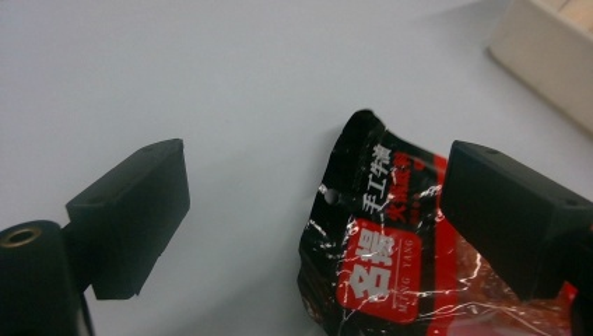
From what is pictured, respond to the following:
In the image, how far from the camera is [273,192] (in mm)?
161

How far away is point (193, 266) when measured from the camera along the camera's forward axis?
13.5cm

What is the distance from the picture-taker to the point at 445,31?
26.7 cm

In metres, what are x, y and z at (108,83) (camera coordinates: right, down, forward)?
(-0.114, -0.052, 0.183)

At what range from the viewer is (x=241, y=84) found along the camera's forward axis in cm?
19.8

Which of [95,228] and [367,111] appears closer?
[95,228]

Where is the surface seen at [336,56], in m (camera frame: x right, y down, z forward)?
(0.030, -0.083, 0.226)

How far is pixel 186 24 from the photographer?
0.731 feet

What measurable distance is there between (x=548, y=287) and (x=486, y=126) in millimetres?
171

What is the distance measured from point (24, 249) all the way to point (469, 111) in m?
0.241

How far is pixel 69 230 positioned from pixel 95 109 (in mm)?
136

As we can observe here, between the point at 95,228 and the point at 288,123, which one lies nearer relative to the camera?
the point at 95,228

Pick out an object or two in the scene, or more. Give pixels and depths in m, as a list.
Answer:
- packet (378, 245): 0.140 m

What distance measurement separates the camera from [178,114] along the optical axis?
0.178m

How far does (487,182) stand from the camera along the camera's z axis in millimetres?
80

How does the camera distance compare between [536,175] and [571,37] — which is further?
[571,37]

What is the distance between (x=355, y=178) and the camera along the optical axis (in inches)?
6.20

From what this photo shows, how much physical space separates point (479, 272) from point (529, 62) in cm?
17.9
